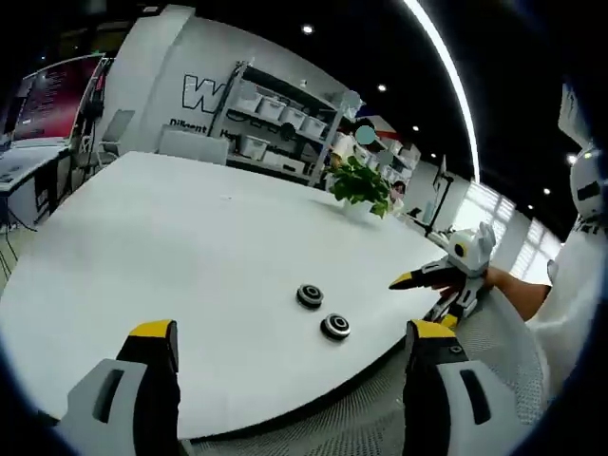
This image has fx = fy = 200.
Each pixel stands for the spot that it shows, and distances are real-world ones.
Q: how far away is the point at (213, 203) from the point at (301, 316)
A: 29.0cm or so.
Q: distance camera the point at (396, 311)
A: About 31.6cm from the camera.
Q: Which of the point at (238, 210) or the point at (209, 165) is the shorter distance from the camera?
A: The point at (238, 210).
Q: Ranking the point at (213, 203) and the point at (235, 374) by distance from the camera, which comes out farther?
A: I'd go with the point at (213, 203).
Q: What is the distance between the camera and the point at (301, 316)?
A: I'd say 24.3cm.
